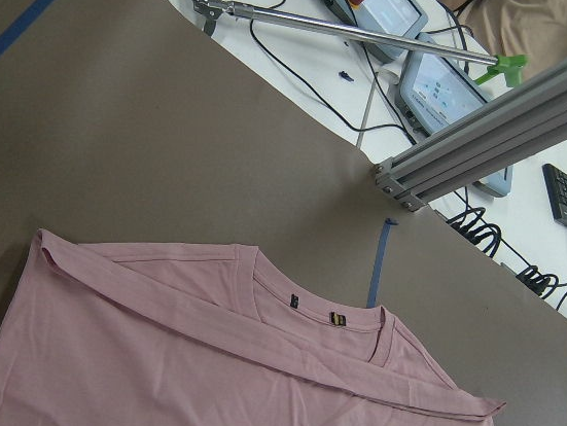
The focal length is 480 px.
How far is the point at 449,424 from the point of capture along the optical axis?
0.495m

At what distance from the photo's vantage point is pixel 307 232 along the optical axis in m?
0.476

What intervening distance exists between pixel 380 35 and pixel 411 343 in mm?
515

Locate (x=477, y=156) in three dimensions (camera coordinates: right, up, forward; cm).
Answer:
(19.5, 5.6, 48.9)

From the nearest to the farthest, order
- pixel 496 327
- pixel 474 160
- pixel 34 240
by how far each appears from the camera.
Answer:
pixel 34 240, pixel 474 160, pixel 496 327

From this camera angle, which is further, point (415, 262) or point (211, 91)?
point (415, 262)

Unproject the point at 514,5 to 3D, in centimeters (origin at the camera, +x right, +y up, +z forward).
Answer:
(60.1, 54.1, 128.2)

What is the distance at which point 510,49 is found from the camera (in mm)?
1295

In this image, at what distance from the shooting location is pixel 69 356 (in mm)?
308

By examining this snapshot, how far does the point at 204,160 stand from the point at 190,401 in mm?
206

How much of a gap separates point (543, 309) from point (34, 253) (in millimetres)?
672

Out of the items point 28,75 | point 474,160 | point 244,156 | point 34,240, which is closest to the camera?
point 34,240

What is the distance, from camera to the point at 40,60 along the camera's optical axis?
1.226ft

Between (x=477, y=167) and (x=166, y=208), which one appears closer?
(x=166, y=208)

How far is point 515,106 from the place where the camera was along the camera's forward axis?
435 mm

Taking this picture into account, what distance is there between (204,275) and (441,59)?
76.9cm

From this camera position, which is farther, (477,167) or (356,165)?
(356,165)

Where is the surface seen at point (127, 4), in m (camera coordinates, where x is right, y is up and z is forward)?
(-0.145, 0.193, 0.444)

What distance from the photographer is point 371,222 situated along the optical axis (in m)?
0.538

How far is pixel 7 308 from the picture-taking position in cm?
29.9

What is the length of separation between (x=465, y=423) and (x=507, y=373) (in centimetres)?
11.7

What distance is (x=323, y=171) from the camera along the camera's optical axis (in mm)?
522

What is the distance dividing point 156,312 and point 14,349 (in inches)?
3.82
